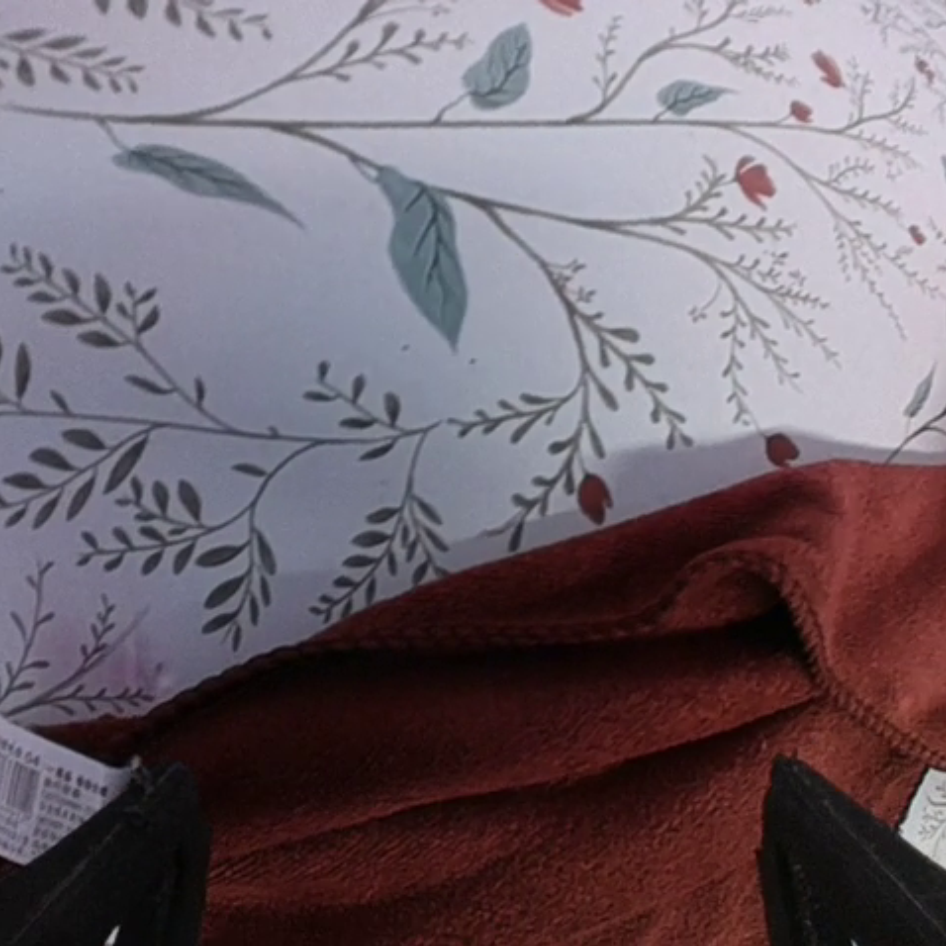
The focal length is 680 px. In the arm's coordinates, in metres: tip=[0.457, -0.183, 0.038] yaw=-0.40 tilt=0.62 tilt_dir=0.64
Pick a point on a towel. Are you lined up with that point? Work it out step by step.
Towel: at (515, 756)
Spot straight below the gripper: (449, 769)
Gap right in the image ≈ 0.013 m
Gap up in the image ≈ 0.001 m
Image right, in the arm's axes = (cos(yaw), sin(yaw)) = (cos(-0.40), sin(-0.40)) = (0.921, -0.389)
Image up, in the arm's axes = (-sin(yaw), cos(yaw)) = (0.389, 0.921)
Move = gap right * image right + gap up * image up = 0.013 * (0.921, -0.389) + 0.001 * (0.389, 0.921) = (0.012, -0.004) m
Target = tip + move = (0.457, -0.183) + (0.012, -0.004) = (0.469, -0.187) m
Length of the move = sqrt(0.012^2 + (-0.004)^2) = 0.013 m
Lined up (within 0.02 m)? 0.013 < 0.02, so yes
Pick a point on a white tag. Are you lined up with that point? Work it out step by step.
White tag: at (40, 790)
Spot straight below the gripper: (449, 769)
Gap right in the image ≈ -0.071 m
Gap up in the image ≈ -0.002 m
Image right, in the arm's axes = (cos(yaw), sin(yaw)) = (cos(-0.40), sin(-0.40)) = (0.921, -0.389)
Image up, in the arm's axes = (-sin(yaw), cos(yaw)) = (0.389, 0.921)
Move = gap right * image right + gap up * image up = -0.071 * (0.921, -0.389) + (-0.002) * (0.389, 0.921) = (-0.066, 0.026) m
Target = tip + move = (0.457, -0.183) + (-0.066, 0.026) = (0.391, -0.157) m
Length of the move = sqrt((-0.066)^2 + 0.026^2) = 0.071 m
Lined up (within 0.02 m)? 0.071 >= 0.02, so no
